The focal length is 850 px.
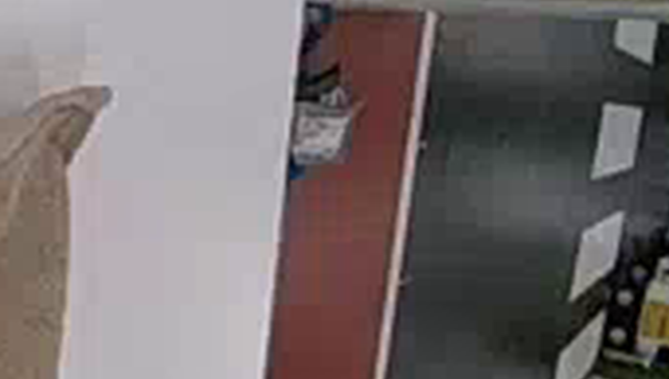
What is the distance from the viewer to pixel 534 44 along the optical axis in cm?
441.2

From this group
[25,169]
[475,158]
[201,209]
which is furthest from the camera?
[475,158]

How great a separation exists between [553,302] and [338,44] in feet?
13.041

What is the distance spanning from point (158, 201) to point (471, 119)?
336.3 centimetres

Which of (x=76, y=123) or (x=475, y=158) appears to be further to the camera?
(x=475, y=158)

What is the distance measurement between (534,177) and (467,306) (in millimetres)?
1059

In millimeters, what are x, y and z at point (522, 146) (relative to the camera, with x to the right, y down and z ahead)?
(921, -216, 4535)

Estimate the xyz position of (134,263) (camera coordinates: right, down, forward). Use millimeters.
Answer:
(-103, 38, 428)

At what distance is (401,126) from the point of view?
9.760 ft

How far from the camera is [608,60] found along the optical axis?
625.4cm

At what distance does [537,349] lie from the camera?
5778 mm

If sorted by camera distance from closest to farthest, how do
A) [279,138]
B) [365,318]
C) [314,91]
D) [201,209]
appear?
[201,209]
[279,138]
[314,91]
[365,318]

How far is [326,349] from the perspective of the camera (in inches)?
107.14

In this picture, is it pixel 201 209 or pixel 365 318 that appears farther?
pixel 365 318

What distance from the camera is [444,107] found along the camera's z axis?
3403mm

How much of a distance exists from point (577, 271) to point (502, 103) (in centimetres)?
279.1

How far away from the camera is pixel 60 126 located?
1.146ft

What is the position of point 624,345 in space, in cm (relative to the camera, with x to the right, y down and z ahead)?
(266.2, 148.1, 853.8)

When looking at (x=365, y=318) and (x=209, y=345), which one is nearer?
(x=209, y=345)

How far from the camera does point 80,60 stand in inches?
14.54

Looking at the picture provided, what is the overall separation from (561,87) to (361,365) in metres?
2.691

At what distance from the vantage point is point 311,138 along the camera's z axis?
2.133m

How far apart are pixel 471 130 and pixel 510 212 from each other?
926 millimetres
